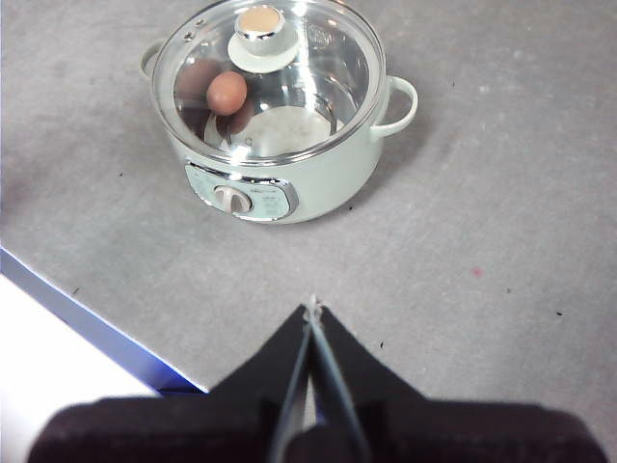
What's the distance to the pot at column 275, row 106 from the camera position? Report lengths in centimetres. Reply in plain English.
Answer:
It's about 54.8 centimetres away.
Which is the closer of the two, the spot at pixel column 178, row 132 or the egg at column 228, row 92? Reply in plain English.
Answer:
The nearer one is the spot at pixel column 178, row 132.
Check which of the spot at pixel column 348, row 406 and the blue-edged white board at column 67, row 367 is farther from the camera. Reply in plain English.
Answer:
That would be the blue-edged white board at column 67, row 367.
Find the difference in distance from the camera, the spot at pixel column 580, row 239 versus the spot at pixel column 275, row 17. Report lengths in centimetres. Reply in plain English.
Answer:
8.6 centimetres more distance.
